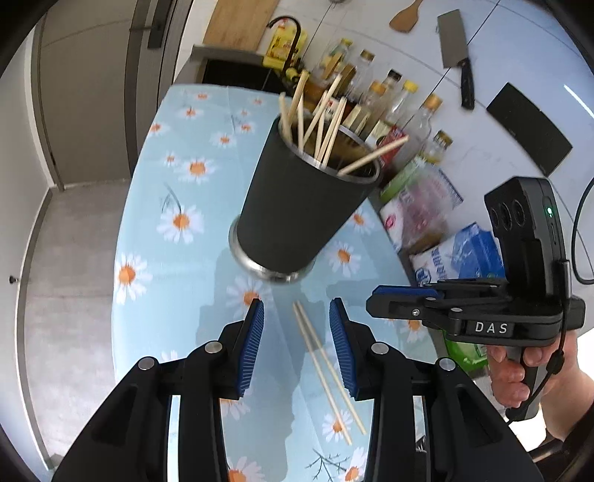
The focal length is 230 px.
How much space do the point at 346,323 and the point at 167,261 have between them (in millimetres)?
217

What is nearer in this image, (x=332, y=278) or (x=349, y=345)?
(x=349, y=345)

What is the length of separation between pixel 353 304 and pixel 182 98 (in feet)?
1.93

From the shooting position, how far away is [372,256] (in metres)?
0.36

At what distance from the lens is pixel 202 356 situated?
2.80 inches

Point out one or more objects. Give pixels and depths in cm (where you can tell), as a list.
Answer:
- cleaver [453, 42]
- daisy-print tablecloth [174, 282]: 22.4 cm
- sink [237, 71]: 77.2 cm
- black utensil cup [297, 208]: 18.4 cm

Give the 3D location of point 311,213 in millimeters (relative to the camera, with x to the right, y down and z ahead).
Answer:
(10, -28, 185)

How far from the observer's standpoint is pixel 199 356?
0.07 metres

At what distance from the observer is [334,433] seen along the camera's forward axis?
0.19 m

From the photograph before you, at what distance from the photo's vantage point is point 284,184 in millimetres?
173

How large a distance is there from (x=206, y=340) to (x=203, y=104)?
1.668ft

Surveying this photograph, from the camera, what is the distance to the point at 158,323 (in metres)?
0.19

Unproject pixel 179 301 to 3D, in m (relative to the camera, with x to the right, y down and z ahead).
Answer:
(-0.126, 0.056, 0.216)

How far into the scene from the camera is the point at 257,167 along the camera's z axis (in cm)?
19.7

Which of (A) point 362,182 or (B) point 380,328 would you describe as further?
(B) point 380,328

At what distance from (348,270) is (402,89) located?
1.385 ft

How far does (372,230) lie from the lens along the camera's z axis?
0.40 meters
